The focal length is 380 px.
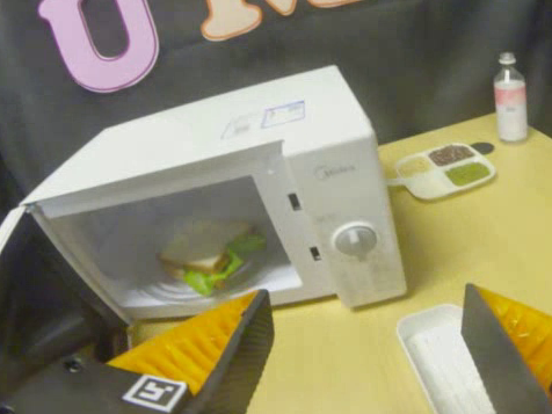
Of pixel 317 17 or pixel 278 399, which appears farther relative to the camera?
pixel 317 17

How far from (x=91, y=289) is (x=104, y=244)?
8.2 cm

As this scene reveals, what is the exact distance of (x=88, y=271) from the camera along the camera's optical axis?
0.458 meters

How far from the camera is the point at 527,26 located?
532 millimetres

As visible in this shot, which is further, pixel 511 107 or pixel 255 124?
pixel 511 107

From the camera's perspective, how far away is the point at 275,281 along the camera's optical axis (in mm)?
470

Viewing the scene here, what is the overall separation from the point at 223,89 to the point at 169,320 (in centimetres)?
46.5

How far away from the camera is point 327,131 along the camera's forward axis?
1.040 feet

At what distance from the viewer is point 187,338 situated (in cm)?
11.6

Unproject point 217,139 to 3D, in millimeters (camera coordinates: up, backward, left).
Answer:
(76, -375, 62)

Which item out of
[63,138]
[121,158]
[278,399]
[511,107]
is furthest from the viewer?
[63,138]

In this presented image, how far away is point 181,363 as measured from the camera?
0.100 m

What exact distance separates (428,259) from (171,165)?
339 millimetres

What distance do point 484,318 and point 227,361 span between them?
8.8 cm

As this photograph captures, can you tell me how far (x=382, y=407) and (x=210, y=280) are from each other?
0.263 metres

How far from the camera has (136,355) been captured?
102 mm

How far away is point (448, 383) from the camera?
0.293m

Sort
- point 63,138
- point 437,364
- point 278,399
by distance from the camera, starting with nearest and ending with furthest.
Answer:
point 437,364, point 278,399, point 63,138

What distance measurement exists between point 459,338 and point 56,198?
47.4cm

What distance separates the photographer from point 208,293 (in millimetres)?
469

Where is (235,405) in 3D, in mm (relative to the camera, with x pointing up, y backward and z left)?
(-70, -98, 16)

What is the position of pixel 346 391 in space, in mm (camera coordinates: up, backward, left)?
(-226, -345, -59)

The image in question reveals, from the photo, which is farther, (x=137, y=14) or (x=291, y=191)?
(x=137, y=14)
